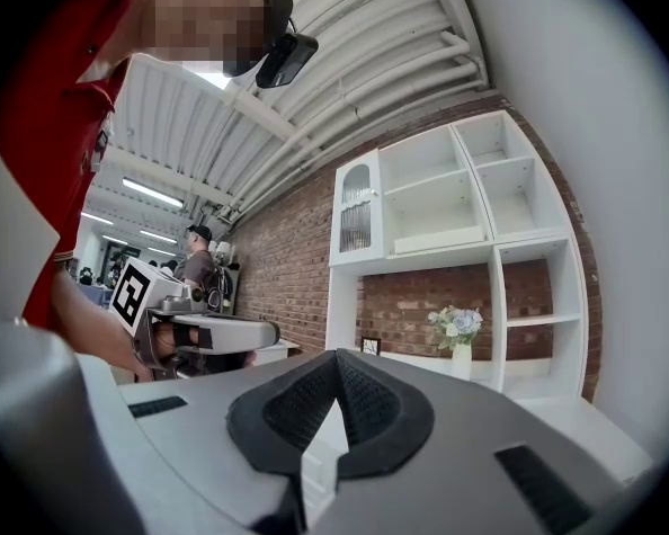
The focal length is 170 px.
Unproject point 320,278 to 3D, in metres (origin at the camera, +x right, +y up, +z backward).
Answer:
(-0.115, -0.092, -1.378)

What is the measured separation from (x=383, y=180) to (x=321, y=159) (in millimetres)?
1205

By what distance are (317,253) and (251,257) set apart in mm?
1441

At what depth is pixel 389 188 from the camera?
85.8 cm

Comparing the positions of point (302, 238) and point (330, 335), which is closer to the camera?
point (330, 335)

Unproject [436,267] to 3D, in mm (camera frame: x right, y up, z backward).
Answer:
(496, 0, -754)

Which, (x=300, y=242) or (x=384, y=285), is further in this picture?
(x=300, y=242)

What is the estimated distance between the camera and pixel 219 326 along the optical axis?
13.7cm

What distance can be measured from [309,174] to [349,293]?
5.367ft

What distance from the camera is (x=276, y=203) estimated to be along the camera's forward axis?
7.541ft

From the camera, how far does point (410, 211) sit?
2.848 ft

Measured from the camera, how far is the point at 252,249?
2.441 metres

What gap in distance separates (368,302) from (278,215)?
1.709 metres

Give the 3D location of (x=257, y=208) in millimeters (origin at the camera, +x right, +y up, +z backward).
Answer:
(-1323, 1003, -2691)

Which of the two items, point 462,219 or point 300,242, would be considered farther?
point 300,242

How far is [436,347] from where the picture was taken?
0.730 meters

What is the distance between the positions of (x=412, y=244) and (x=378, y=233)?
0.159 metres

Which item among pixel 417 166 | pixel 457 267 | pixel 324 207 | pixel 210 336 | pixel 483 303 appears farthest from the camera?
pixel 324 207

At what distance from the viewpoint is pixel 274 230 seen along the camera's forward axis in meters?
2.113

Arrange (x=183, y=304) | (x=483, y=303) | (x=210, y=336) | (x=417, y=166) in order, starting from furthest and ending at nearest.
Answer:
(x=417, y=166) → (x=483, y=303) → (x=183, y=304) → (x=210, y=336)

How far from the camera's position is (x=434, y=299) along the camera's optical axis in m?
0.795

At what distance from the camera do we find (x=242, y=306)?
2.259m

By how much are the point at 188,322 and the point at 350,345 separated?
93.2 centimetres
